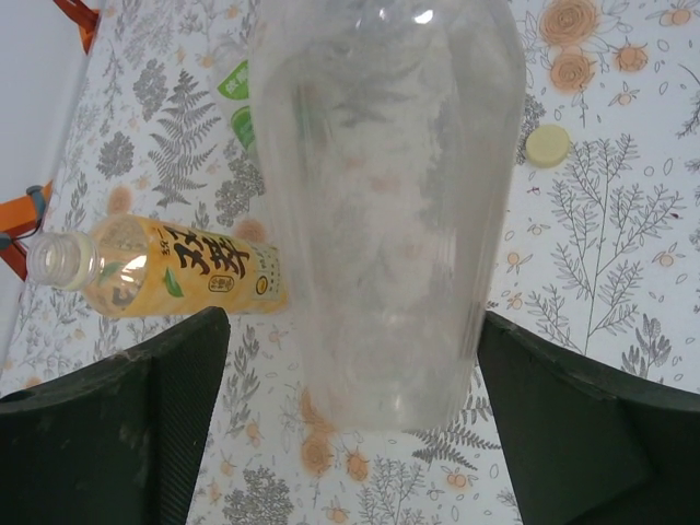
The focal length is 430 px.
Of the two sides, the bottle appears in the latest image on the left.
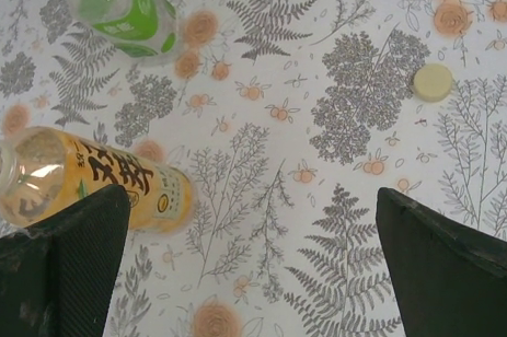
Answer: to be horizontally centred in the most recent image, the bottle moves right.
